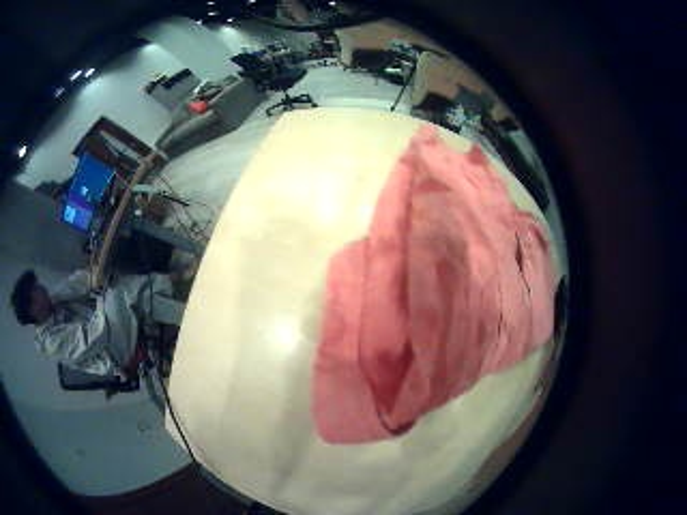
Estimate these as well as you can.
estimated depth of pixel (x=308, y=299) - 16.7 centimeters
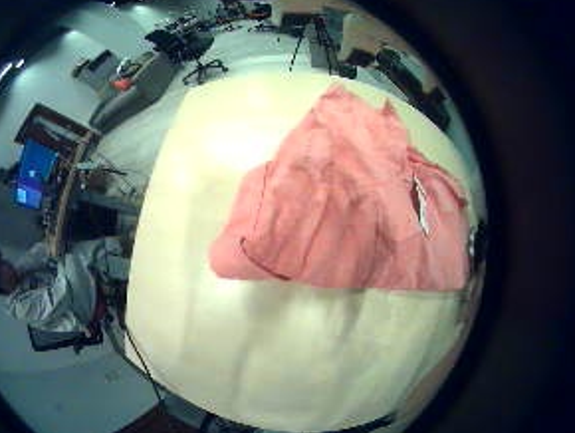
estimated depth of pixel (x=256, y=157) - 22.9 centimeters
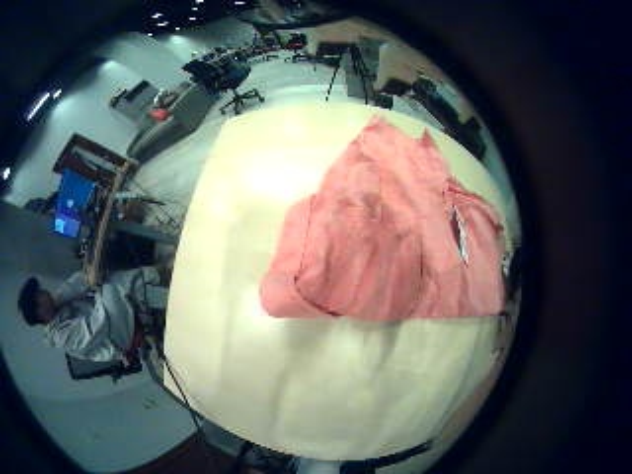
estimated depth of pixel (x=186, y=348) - 25.3 centimeters
